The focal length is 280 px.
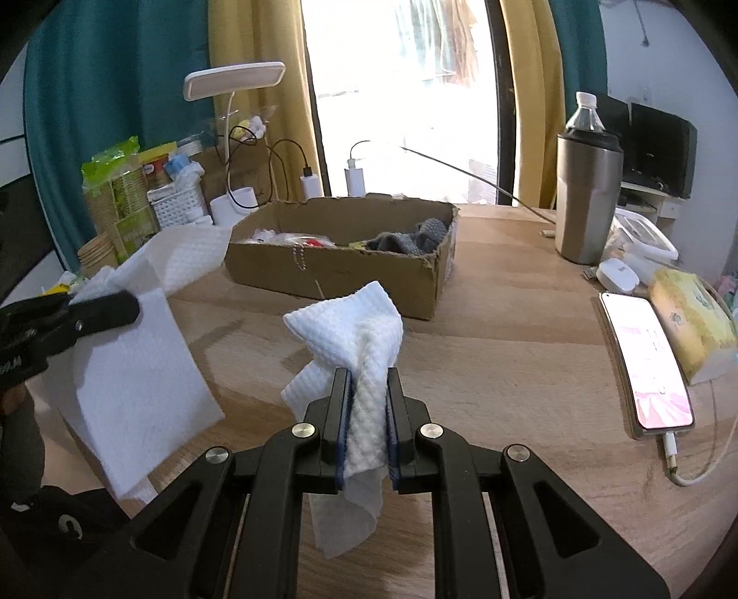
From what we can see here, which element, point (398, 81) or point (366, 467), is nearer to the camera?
point (366, 467)

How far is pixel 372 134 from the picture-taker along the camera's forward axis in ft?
5.774

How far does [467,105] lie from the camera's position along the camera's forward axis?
4.187 ft

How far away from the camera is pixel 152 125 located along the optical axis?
0.471 metres

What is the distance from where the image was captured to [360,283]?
245 mm

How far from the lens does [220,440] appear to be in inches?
6.71

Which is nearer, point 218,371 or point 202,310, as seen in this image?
point 218,371

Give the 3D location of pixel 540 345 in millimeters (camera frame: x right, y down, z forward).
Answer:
(145, 37, 201)

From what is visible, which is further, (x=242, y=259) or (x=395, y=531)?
(x=242, y=259)

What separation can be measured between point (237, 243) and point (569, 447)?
344 mm

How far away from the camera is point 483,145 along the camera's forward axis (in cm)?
143.9

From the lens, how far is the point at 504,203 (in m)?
1.142

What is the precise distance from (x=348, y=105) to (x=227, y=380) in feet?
6.591

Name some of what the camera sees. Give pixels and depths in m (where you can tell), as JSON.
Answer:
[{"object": "yellow tissue pack", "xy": [692, 323]}, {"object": "open cardboard box", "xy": [350, 277], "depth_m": 0.245}, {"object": "wooden table", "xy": [507, 323], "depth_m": 0.229}, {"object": "charging phone", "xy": [645, 360]}, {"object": "flat hanging sheet", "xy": [138, 369], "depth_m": 0.128}, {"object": "steel tumbler", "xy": [586, 203], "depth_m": 0.235}]

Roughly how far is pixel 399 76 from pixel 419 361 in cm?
182.8

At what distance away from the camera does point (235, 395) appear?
20.5cm

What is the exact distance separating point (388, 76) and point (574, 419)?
1929mm

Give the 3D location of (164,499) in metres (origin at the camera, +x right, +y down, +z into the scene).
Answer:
(-0.049, 0.049, 0.044)
